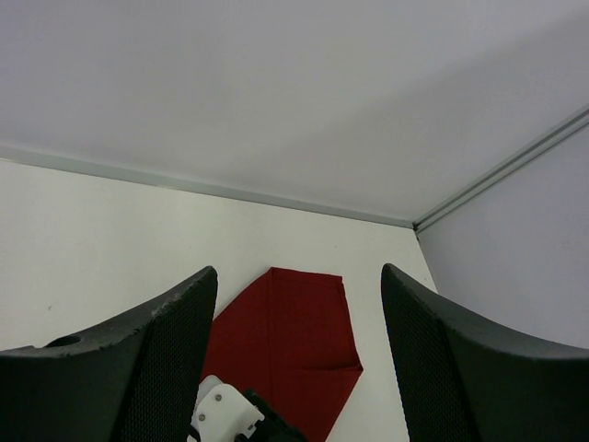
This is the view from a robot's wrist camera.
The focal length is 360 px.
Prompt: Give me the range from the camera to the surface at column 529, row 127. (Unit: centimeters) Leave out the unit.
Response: 72.0

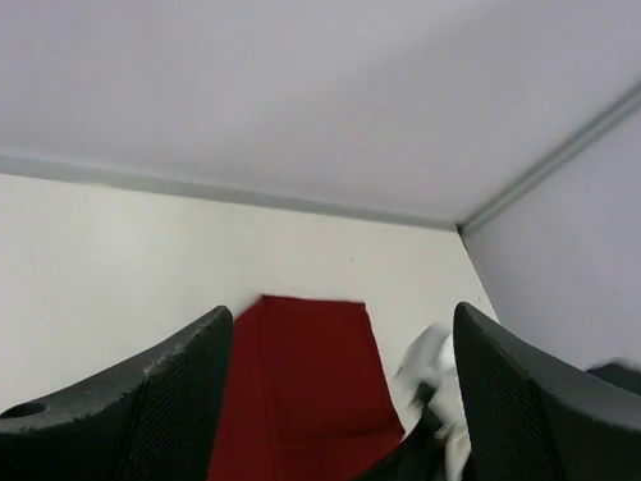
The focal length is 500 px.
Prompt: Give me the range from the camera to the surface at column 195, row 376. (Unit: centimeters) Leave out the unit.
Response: 11.1

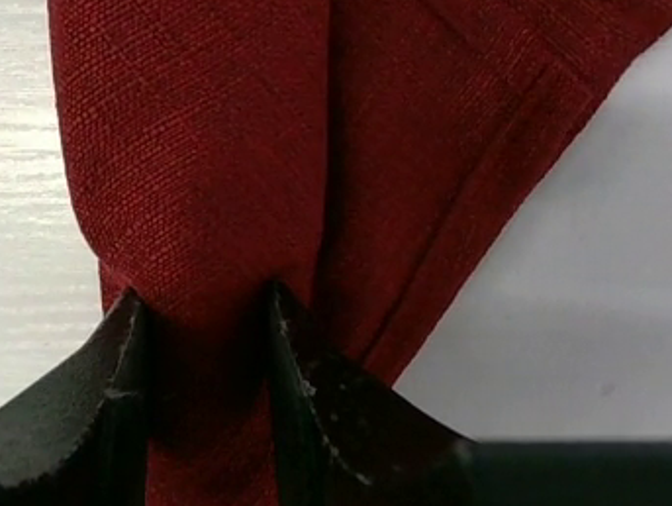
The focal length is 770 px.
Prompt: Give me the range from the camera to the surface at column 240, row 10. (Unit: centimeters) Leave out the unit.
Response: 12.1

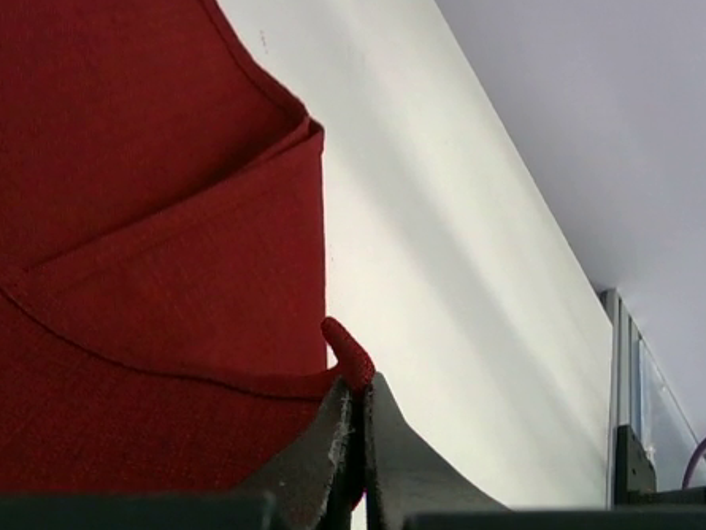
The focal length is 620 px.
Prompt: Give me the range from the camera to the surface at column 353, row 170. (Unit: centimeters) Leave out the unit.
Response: 35.1

